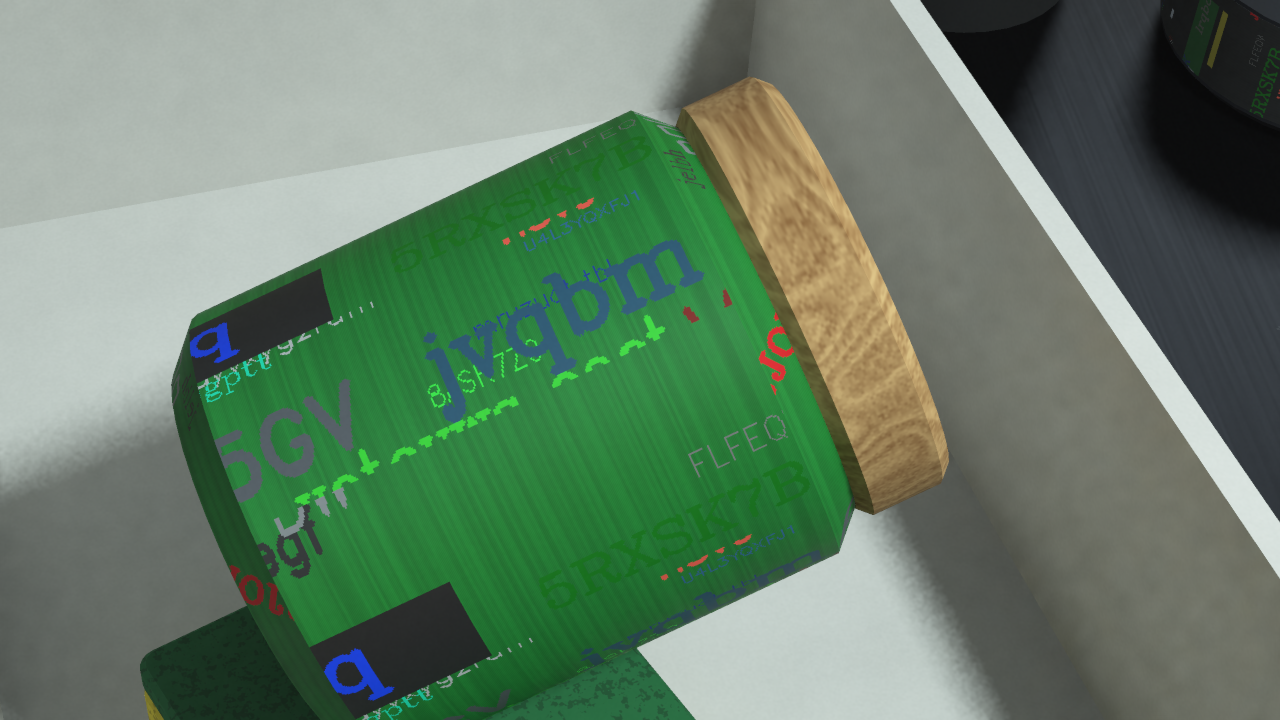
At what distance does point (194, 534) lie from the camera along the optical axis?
42.1 cm

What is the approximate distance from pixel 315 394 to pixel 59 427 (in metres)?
0.156

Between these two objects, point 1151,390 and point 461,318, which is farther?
point 1151,390

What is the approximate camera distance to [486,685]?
31.1 cm

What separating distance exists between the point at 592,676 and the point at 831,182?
0.327ft

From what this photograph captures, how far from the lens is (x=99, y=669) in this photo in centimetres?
39.8

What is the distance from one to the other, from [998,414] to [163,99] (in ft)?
0.610

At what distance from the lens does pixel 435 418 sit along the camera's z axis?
0.296 meters

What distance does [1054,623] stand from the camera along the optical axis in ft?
1.364

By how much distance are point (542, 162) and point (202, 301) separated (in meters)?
0.166

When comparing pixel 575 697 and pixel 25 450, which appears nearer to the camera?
pixel 575 697

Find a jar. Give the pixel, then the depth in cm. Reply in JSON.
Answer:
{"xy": [554, 413], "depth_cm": 29.5}

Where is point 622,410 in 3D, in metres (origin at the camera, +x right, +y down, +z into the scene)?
(-0.002, 0.007, 0.295)

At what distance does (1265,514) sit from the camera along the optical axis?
1.129 feet

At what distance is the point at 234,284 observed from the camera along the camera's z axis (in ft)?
1.536

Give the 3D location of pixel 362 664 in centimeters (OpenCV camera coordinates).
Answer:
(-3.8, 4.1, 30.1)

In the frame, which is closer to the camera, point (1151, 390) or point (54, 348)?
point (1151, 390)

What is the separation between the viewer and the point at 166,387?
44.7 centimetres
